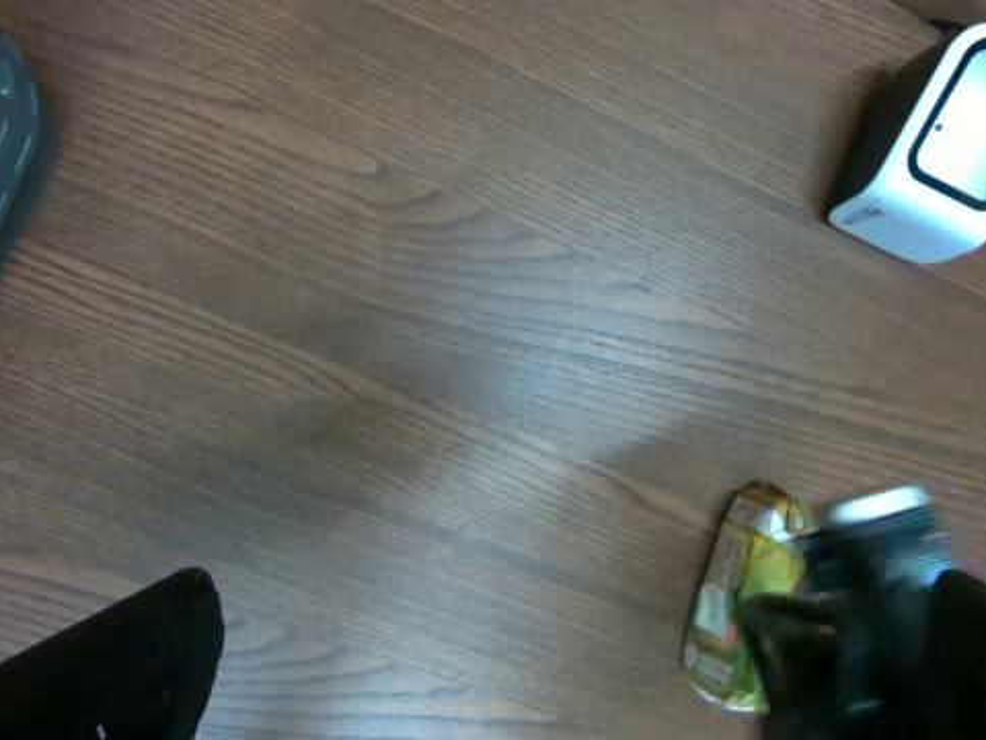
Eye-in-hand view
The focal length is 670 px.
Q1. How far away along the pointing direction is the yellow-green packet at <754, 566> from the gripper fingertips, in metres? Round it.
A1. Approximately 0.26 m.

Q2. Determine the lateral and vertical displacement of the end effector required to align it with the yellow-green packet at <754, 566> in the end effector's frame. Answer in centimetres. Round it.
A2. 12 cm right / 22 cm down.

